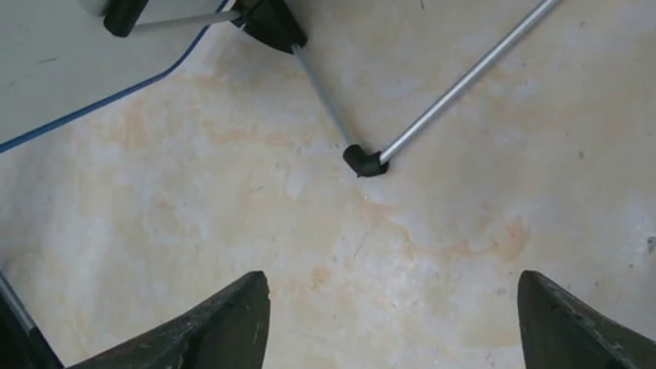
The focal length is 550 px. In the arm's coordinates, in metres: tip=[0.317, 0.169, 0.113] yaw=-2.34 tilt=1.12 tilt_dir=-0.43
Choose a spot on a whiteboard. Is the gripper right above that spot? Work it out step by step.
Whiteboard: pixel (0, 28)
Spot straight below the gripper: (529, 285)
Offset right in the image: about -0.099 m
Offset up in the image: about 0.074 m
Image right, in the arm's axes = (cos(yaw), sin(yaw)) = (cos(-2.34), sin(-2.34)) = (-0.696, -0.718)
Image up, in the arm's axes = (-sin(yaw), cos(yaw)) = (0.718, -0.696)
Move = offset right * image right + offset up * image up = -0.099 * (-0.696, -0.718) + 0.074 * (0.718, -0.696) = (0.122, 0.020) m
Goal = tip + move = (0.317, 0.169) + (0.122, 0.020) = (0.439, 0.189) m
Distance to move = sqrt(0.122^2 + 0.020^2) = 0.124 m
Lined up (within 0.02 m)? 0.124 >= 0.02, so no
